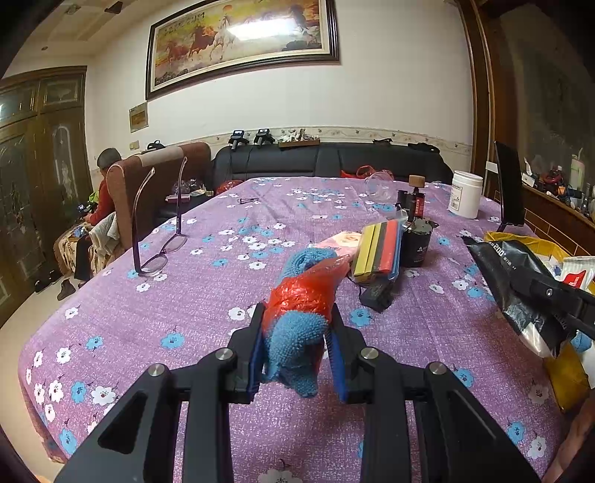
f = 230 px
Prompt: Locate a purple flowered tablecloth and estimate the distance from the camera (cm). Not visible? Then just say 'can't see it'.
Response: [148, 316], 20 cm

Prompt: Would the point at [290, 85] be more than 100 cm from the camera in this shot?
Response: yep

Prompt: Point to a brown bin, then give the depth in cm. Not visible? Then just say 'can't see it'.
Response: can't see it

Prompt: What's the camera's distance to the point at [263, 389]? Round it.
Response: 14 cm

